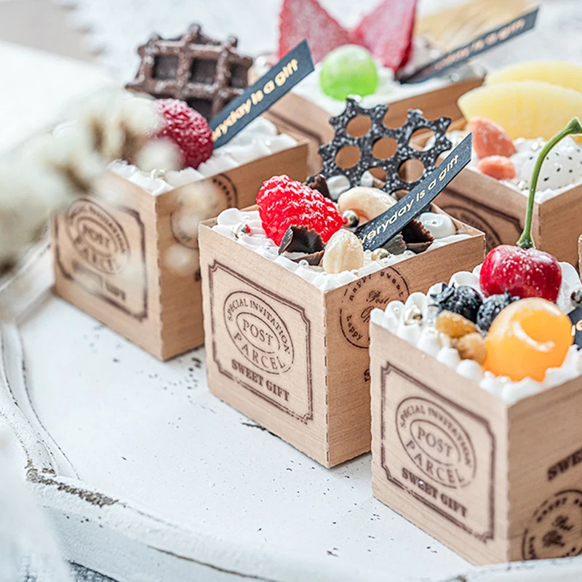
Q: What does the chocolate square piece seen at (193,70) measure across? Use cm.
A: 3.7 cm
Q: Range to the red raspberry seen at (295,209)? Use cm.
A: 44.2 cm
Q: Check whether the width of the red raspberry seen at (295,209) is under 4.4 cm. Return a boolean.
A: True
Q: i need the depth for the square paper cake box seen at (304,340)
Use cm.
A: 43.0 cm
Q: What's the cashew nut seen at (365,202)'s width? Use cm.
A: 1.0 cm
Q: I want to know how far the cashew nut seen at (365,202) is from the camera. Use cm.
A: 45.8 cm
